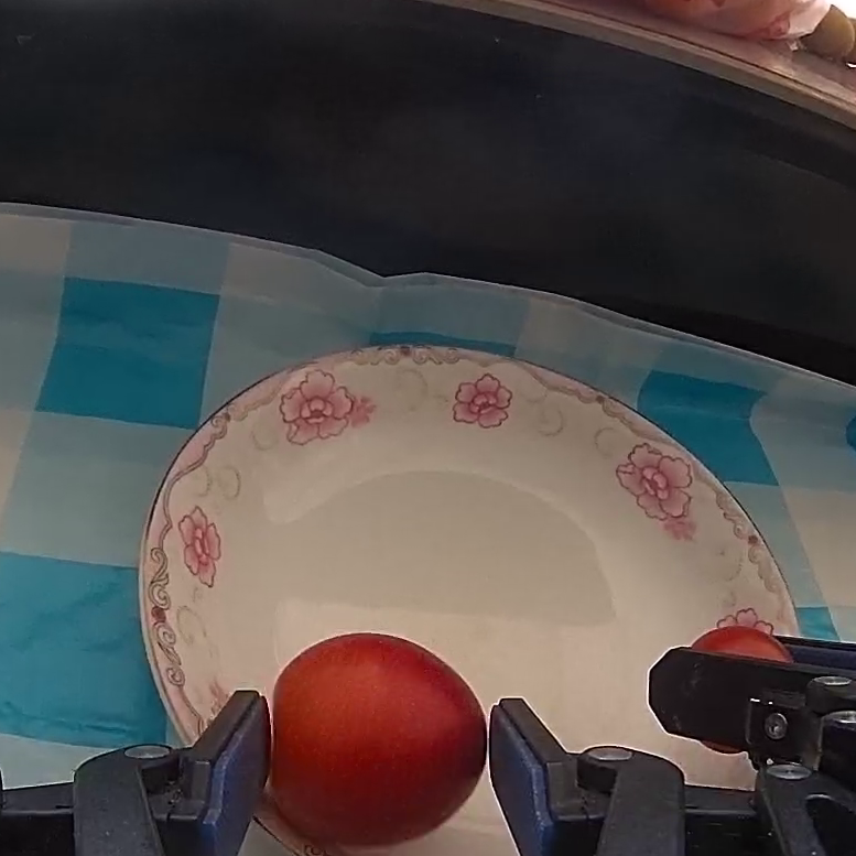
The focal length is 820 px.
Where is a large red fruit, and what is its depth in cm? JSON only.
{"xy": [379, 734], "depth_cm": 13.3}
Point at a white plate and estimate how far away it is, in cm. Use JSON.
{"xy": [484, 510], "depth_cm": 25.9}
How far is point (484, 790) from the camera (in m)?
0.20
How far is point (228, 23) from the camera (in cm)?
20.4
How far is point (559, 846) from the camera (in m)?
0.10
